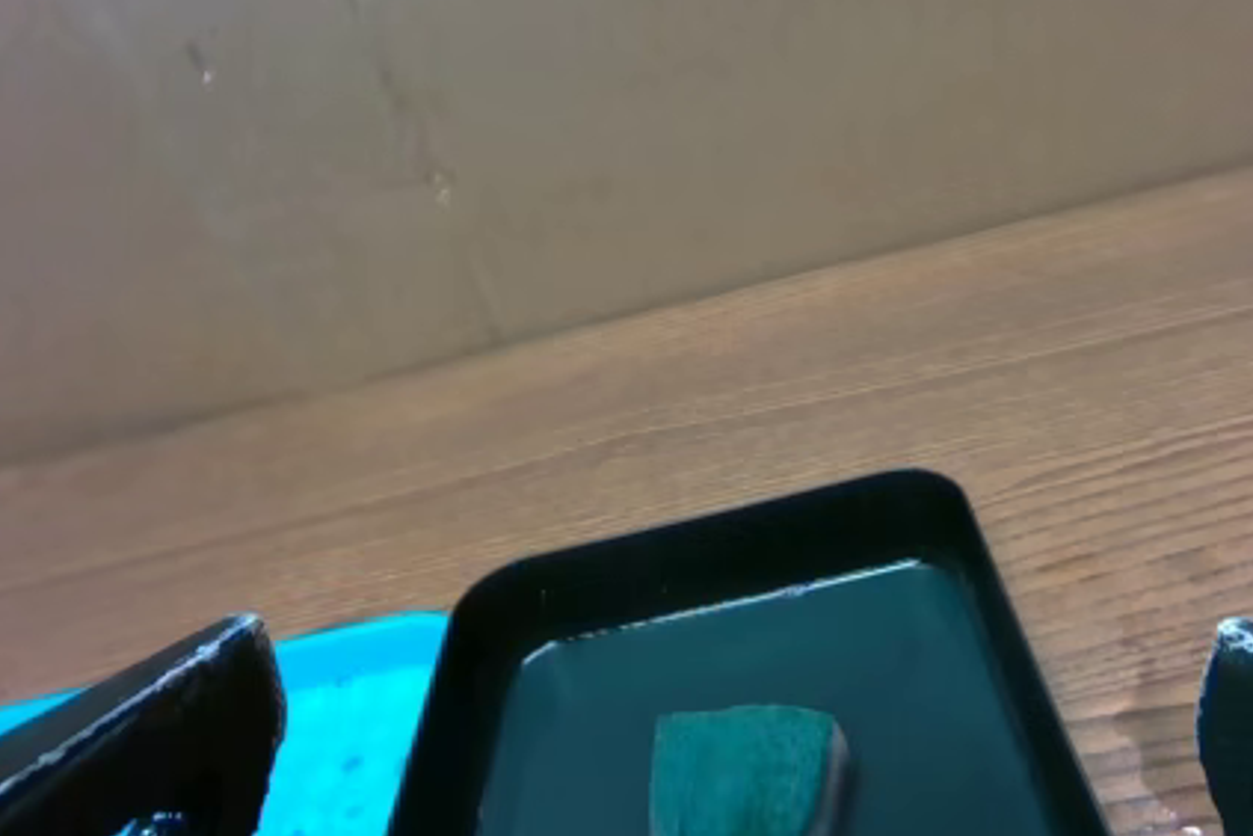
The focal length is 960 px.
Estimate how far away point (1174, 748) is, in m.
0.271
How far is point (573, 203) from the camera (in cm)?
61.1
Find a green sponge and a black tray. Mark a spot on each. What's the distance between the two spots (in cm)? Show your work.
Green sponge: pixel (753, 760), depth ~ 26.6 cm
Black tray: pixel (813, 600), depth ~ 35.6 cm
Difference in the image plane ~ 3.0 cm
Depth difference = 35.6 - 26.6 = 9.0 cm
Total distance = sqrt(difference in the image plane**2 + depth difference**2) = sqrt(3.0**2 + 9.0**2) = 9.5 cm
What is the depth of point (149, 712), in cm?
7.5
